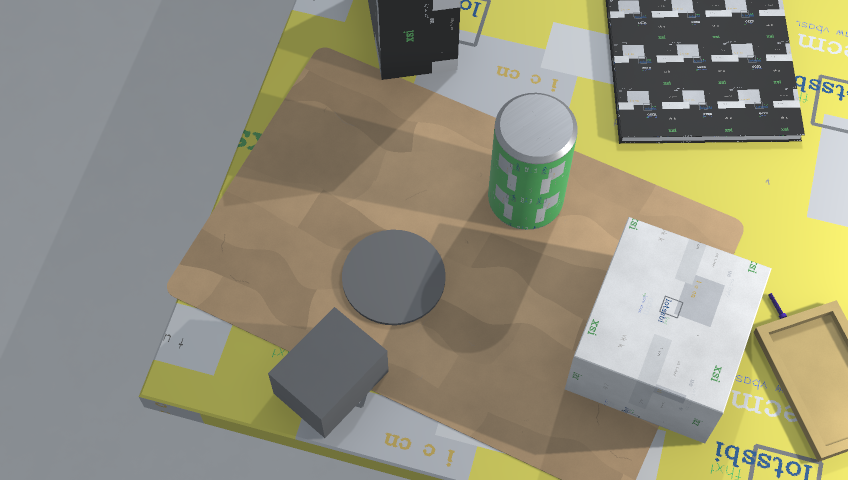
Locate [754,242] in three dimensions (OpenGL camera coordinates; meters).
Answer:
(0.284, -0.002, -1.161)

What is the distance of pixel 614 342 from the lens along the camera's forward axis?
1.039m

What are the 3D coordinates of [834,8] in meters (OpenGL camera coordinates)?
(0.387, 0.218, -1.272)

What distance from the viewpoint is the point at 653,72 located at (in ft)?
4.020

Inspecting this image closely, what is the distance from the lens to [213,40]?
2.395 metres

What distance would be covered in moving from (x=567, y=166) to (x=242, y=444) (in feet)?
3.648

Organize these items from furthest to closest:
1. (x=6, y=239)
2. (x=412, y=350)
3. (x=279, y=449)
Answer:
(x=6, y=239)
(x=279, y=449)
(x=412, y=350)

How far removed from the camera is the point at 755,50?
4.057 feet

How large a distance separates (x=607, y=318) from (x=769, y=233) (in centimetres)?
20.6

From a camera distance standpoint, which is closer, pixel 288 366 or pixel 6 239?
pixel 288 366

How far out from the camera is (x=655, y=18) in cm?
125.2

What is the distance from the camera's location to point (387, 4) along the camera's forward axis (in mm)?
1132

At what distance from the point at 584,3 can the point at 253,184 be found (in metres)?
0.359

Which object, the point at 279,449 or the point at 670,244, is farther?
the point at 279,449

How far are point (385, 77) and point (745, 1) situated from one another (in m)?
0.345

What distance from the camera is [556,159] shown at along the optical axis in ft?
3.478

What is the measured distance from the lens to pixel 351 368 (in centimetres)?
105.8
